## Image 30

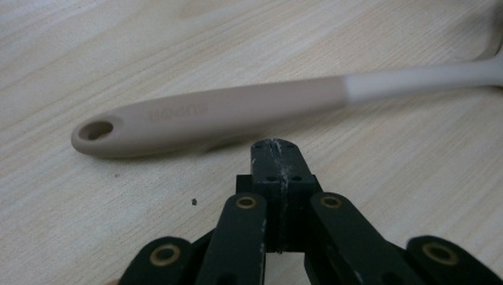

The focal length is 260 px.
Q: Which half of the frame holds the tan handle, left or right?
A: Left
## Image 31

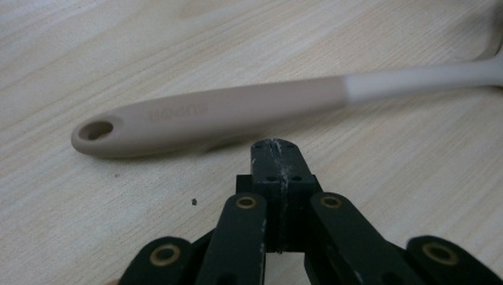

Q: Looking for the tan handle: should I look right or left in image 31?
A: Left
